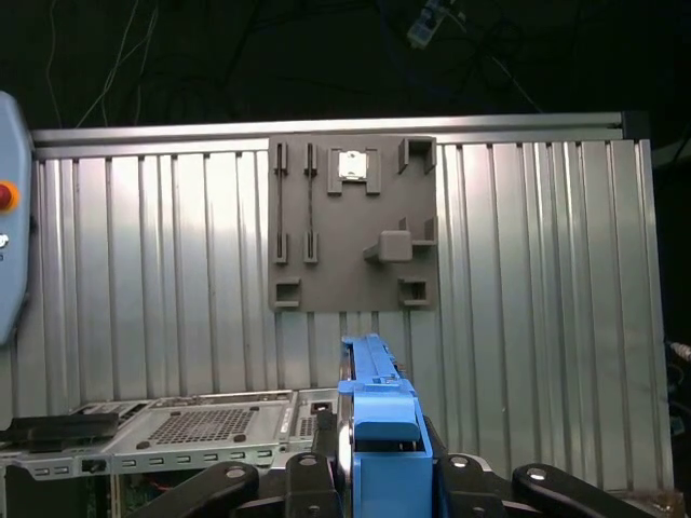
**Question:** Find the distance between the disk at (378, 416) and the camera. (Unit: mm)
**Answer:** approx. 119 mm

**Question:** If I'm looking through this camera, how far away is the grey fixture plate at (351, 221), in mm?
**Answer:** approx. 527 mm

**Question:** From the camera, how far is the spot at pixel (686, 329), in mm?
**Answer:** approx. 1377 mm

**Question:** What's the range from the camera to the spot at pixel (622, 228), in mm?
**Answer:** approx. 553 mm

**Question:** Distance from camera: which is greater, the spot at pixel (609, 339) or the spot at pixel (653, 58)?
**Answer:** the spot at pixel (653, 58)

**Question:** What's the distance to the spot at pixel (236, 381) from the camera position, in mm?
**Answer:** approx. 521 mm

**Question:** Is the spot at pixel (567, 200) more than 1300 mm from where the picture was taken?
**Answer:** no

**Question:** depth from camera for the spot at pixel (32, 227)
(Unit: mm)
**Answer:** approx. 510 mm

